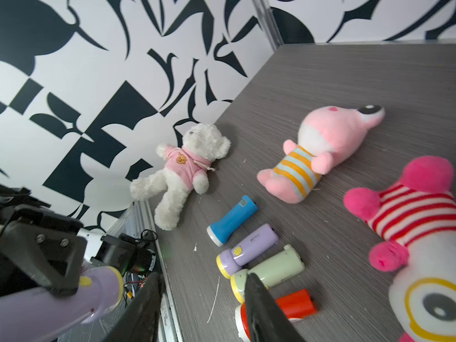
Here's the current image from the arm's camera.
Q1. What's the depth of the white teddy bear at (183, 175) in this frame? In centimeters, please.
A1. 53.6 cm

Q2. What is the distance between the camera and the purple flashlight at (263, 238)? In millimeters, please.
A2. 338 mm

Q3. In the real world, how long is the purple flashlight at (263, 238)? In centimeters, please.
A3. 12.0 cm

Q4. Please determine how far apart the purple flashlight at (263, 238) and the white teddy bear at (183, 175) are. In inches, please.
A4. 10.9 in

